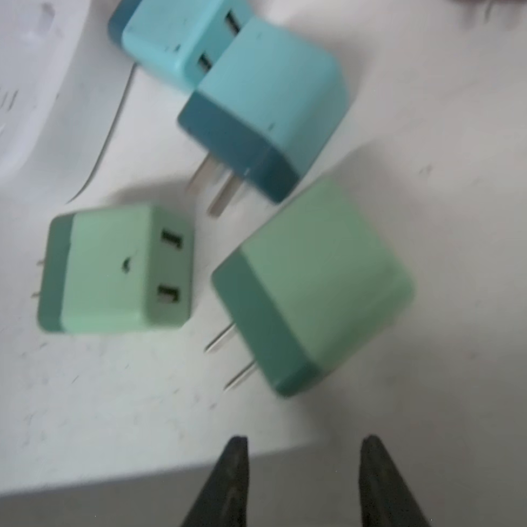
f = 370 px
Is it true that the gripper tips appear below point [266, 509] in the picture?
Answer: no
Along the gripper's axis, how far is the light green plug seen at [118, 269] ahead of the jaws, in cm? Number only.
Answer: 4.0
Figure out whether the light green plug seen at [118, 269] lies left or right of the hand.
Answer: left
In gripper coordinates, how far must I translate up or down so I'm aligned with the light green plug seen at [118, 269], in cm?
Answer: 2.9 up
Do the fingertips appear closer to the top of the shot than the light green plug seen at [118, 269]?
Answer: no
